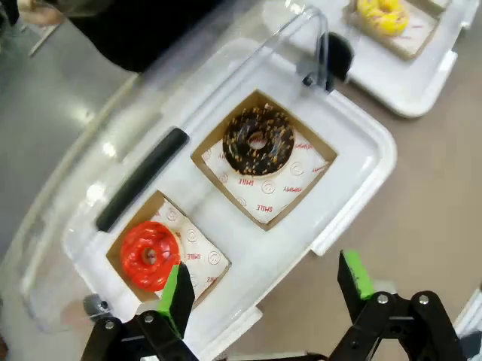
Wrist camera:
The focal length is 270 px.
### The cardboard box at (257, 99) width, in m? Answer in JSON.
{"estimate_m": 0.145}

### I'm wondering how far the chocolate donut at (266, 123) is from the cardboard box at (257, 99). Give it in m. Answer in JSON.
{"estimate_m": 0.043}

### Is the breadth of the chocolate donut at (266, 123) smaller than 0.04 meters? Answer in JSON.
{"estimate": false}

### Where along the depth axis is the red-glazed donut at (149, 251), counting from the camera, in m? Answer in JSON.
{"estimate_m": 0.345}

